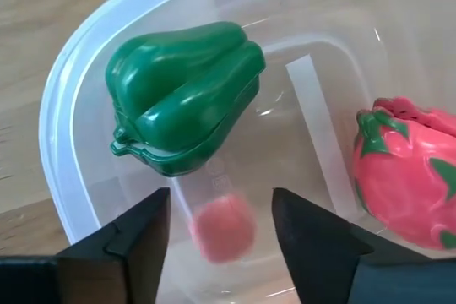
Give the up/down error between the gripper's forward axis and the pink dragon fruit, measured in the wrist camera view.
1.6 cm up
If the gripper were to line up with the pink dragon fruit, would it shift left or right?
right
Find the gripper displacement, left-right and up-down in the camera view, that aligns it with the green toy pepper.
1.6 cm to the left, 4.5 cm up
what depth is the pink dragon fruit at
approx. 9.3 cm
